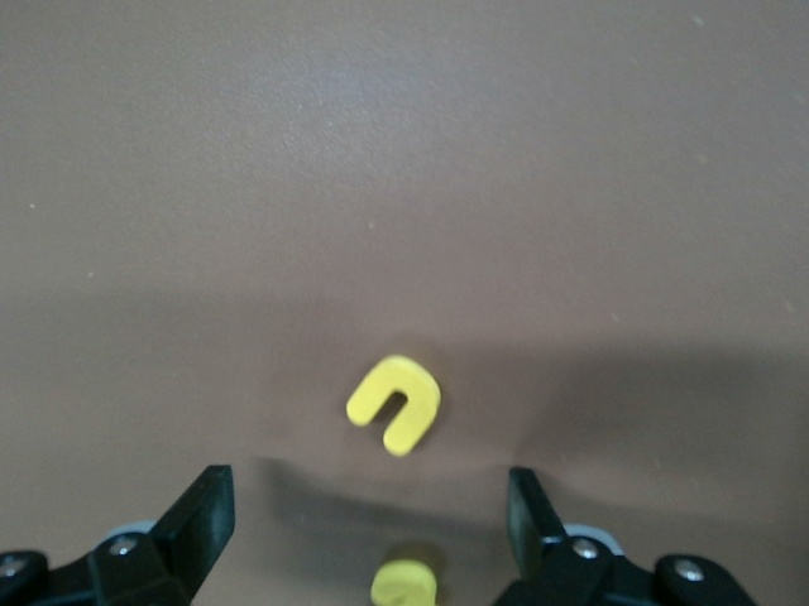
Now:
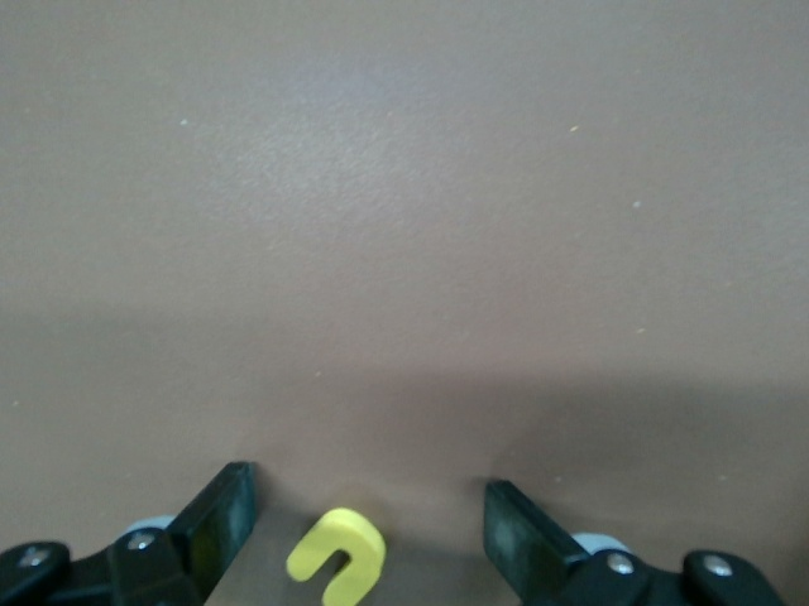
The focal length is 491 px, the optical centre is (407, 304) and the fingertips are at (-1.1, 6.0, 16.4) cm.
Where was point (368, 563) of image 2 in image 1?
[423, 402]
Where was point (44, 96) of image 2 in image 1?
out of view
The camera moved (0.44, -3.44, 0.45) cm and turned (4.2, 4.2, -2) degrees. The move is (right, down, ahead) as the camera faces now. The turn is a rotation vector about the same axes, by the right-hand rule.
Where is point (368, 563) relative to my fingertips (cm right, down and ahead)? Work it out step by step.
In image 1: (423, 402)
Lens distortion: small
Without the rotation = (423, 402) rotated by (-4.2, -4.2, 2) degrees = (383, 440)
Parallax in y = 440 − 563 = -123 px
Pixels from centre = 440 − 304 = 136 px
Depth = (focal length × move down − pixels from centre × move ahead) / parallax = (491 × (-3.44) − 136 × 0.45) / (-123) = (-1689.04 − 61.2) / (-123) = -1750.24 / (-123) = 14.2 cm
Right of the camera = (x − centre x) × depth / focal length = (368 − 407) × 14.2 / 491 = -1.1 cm
Down from the camera = (y − centre y) × depth / focal length = (563 − 304) × 14.2 / 491 = 7.5 cm
From the fingertips = (right, down, depth) − fingertips = (-1.1, 7.5, 14.2) − (-1.1, 6.0, 16.4) = (0.0, 1.5, -2.2) cm
If I closed now, would that point be between the fingertips? maybe
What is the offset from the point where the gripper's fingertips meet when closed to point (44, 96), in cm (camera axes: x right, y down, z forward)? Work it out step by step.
In image 1: out of view, so can't triangulate
Depth ≈ 15.3 cm
Right of the camera ≈ -11.5 cm
Down from the camera ≈ -6.6 cm
From the fingertips = (right, down, depth) − fingertips = (-11.5, -6.6, 15.3) − (-1.1, 6.0, 16.4) = (-10.4, -12.6, -1.1) cm
If I closed now, would that point be between the fingertips? no
